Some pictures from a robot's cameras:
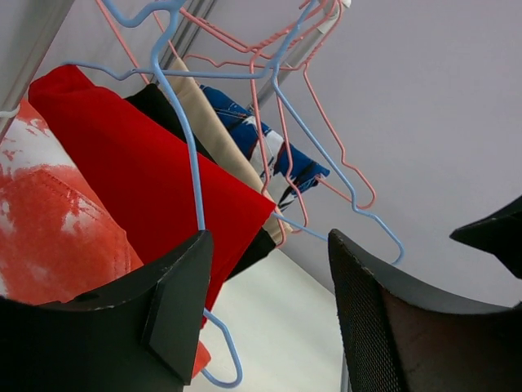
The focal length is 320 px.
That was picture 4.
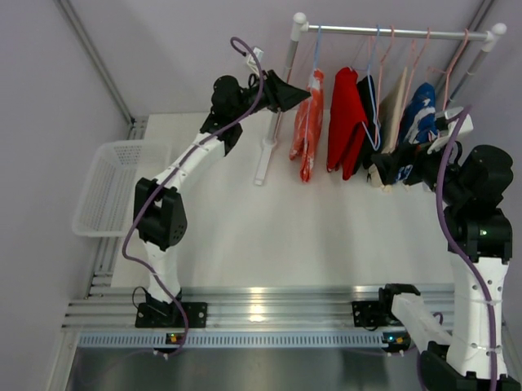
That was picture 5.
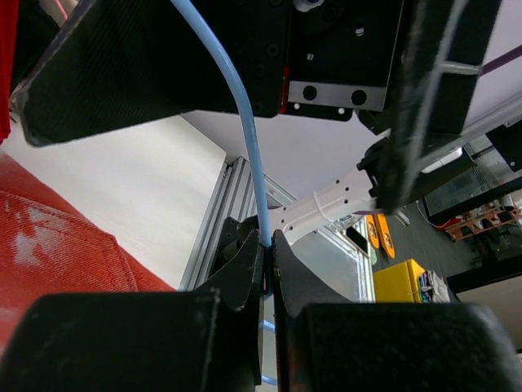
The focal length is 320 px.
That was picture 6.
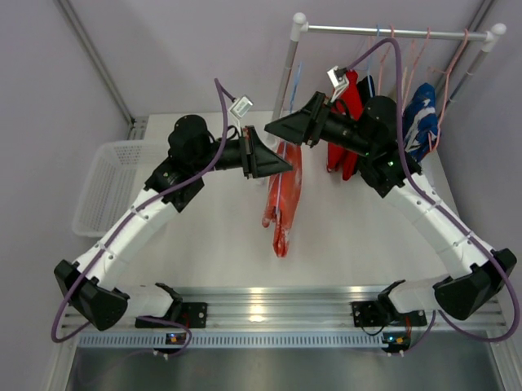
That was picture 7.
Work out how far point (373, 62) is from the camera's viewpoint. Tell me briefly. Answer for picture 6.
About 12.8 centimetres from the camera.
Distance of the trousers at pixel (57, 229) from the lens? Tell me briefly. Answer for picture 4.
The depth is 21.3 centimetres.
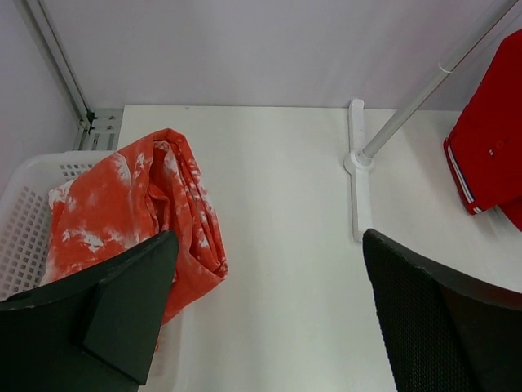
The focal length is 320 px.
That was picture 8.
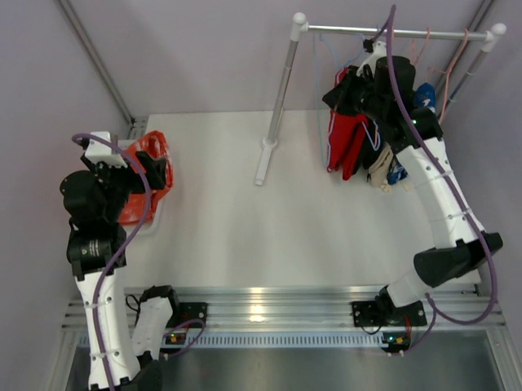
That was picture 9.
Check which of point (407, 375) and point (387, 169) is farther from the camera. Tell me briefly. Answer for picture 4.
That would be point (387, 169).
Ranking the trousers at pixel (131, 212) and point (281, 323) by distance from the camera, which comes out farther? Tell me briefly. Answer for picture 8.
The more distant is point (281, 323).
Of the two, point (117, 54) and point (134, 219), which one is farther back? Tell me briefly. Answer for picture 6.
Point (134, 219) is the more distant one.
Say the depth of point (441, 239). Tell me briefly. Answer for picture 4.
68.7 centimetres from the camera.
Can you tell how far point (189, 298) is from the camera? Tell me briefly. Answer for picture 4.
I'd estimate 10.8 centimetres.
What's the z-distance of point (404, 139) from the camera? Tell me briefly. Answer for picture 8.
Depth: 73.5 centimetres.
